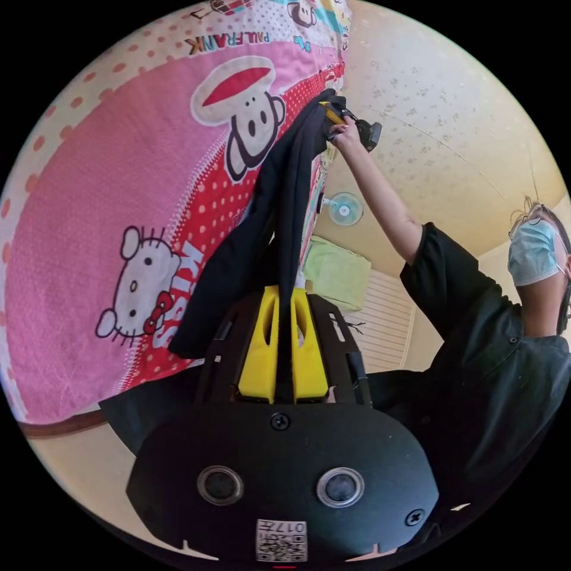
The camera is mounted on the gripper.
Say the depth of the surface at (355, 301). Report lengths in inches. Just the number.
87.4
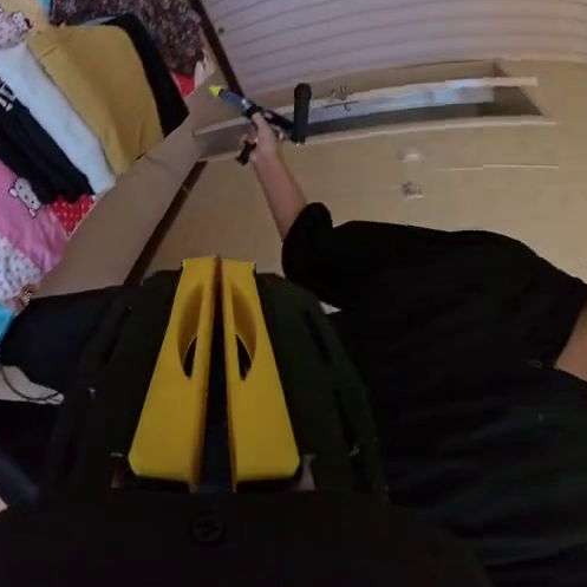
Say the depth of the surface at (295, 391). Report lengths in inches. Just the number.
3.1
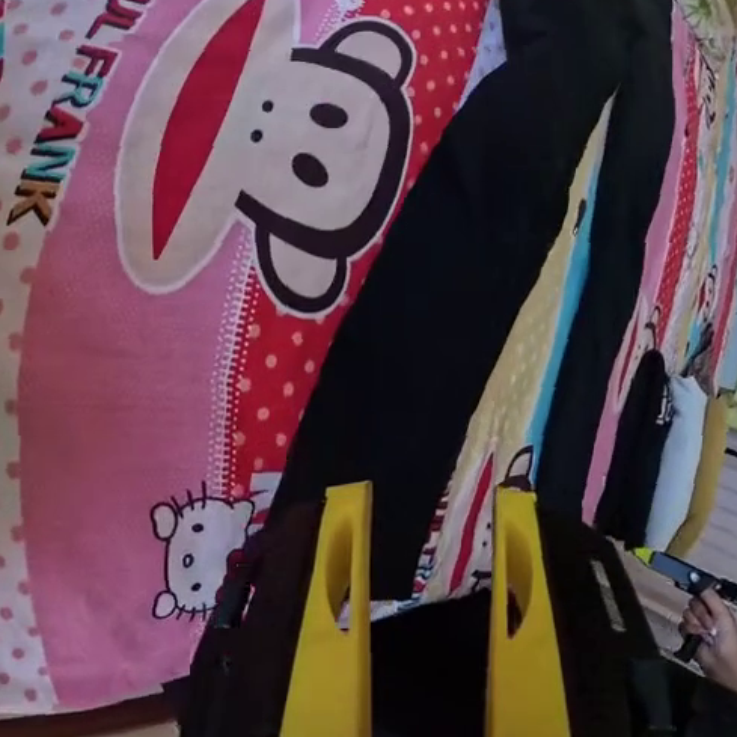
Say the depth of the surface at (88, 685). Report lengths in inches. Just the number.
6.1
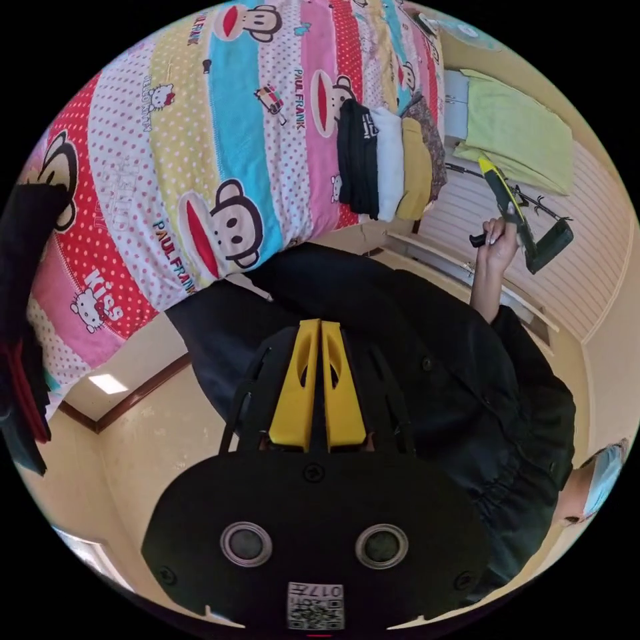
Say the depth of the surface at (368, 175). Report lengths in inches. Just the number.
13.4
